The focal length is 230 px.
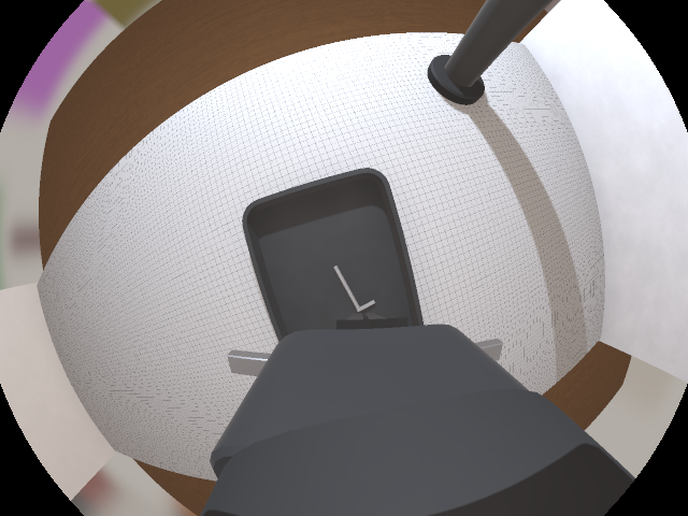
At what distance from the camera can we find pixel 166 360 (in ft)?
0.907

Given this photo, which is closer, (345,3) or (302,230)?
(302,230)

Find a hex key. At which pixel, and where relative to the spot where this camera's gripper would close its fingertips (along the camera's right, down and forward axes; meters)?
(349, 292), offset (-0.005, 0.002, 0.124)

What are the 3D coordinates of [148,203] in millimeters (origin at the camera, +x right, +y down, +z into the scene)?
(-303, -84, 255)

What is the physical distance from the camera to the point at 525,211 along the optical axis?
10.22 inches

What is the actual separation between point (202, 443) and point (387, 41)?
0.809 meters

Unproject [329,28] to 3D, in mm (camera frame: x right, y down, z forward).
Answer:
(-107, -1699, 1070)

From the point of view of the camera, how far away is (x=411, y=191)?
10.14 inches

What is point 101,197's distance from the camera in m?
0.251

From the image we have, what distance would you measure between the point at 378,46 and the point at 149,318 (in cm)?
56.4

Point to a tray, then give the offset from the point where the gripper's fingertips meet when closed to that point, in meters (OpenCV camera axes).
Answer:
[326, 240], offset (-0.032, -0.059, 0.123)

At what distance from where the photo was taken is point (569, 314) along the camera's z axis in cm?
27.5

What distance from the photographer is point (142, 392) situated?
0.935ft

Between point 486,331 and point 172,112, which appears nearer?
point 486,331

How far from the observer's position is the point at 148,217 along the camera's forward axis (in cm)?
25.7

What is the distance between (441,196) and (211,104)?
0.352m

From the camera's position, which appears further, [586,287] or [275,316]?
[586,287]

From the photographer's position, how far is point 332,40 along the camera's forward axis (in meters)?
1.083

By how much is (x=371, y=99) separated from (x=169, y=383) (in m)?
0.558
